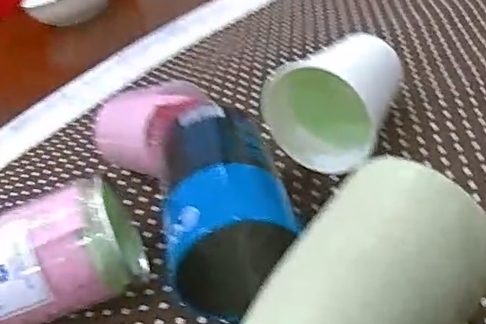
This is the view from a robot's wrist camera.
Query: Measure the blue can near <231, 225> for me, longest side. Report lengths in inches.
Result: 4.6 in.
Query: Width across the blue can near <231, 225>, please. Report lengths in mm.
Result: 63 mm.
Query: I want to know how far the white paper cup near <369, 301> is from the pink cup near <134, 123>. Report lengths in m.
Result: 0.215 m.
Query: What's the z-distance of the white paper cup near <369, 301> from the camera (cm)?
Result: 17.2 cm.
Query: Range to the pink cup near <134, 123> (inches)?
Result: 12.9 in.
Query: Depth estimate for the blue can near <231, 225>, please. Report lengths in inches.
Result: 8.7 in.
